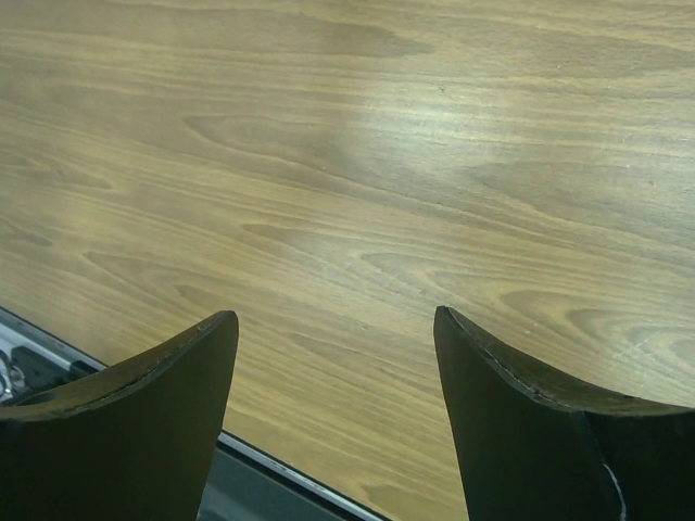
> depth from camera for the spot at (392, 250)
275 mm.
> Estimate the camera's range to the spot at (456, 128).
246 mm.
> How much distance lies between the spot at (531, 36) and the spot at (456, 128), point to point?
58 mm.
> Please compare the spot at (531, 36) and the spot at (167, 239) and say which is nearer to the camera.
The spot at (531, 36).
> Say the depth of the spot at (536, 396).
74 mm.
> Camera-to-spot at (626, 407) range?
64 mm.
